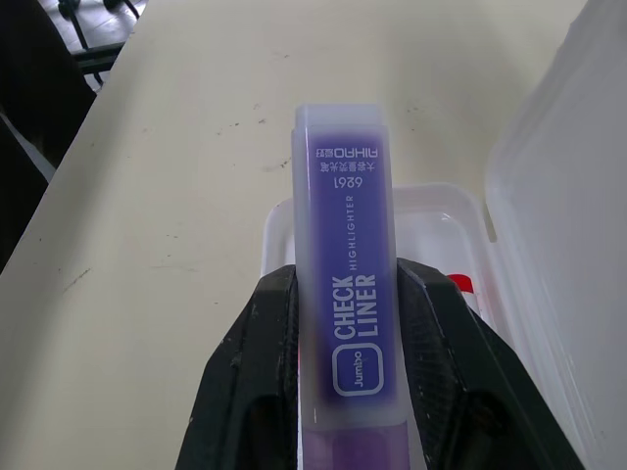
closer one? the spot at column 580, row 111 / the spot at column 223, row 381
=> The spot at column 223, row 381
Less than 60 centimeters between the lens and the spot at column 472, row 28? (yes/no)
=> Yes
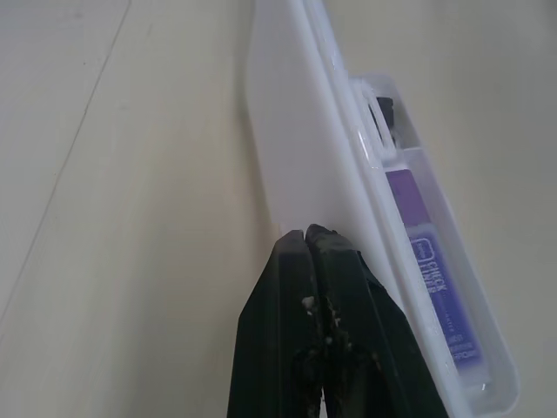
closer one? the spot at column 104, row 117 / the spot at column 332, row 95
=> The spot at column 332, row 95
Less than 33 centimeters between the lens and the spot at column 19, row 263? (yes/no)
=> Yes
